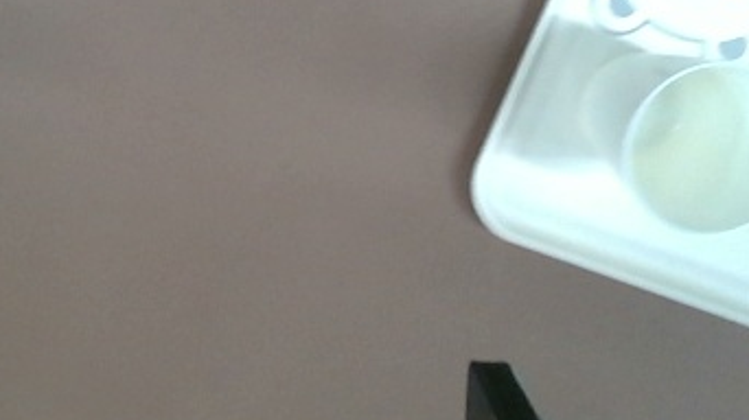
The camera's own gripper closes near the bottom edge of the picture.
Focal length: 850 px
the cup seen at (704, 141) offset from fingertips (millimeters) = right 230, up 11 and forward 266
